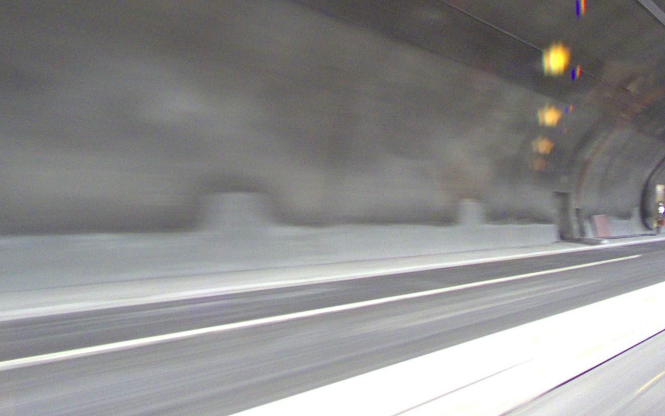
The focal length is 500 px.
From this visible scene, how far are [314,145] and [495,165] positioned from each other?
905cm

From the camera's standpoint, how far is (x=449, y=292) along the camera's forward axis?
919cm

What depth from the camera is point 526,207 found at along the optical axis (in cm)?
2104

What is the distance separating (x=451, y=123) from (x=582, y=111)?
801 centimetres

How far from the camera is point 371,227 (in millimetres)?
14069

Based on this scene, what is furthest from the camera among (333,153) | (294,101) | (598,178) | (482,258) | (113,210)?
(598,178)

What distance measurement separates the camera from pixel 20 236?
25.9ft

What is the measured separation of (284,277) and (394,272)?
2942mm

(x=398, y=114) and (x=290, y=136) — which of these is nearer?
(x=290, y=136)

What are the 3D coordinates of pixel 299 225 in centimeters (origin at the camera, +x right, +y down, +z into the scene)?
(-82, 42, 1228)

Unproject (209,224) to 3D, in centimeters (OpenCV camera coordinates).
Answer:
(-261, 34, 1046)

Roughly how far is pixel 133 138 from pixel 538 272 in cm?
958

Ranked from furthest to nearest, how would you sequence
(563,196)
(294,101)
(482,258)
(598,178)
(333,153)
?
(598,178)
(563,196)
(482,258)
(333,153)
(294,101)

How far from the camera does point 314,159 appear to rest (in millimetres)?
12563

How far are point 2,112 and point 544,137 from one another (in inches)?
734

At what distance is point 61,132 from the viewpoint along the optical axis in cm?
835

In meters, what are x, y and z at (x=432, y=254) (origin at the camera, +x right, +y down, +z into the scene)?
(2.93, 1.33, 15.24)

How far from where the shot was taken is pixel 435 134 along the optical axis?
15.7 m

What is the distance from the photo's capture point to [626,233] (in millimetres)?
29178

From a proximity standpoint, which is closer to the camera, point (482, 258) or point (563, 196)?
point (482, 258)

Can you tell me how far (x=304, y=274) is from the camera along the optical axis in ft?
35.3

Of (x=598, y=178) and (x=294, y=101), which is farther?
(x=598, y=178)

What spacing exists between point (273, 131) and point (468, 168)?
8547 mm
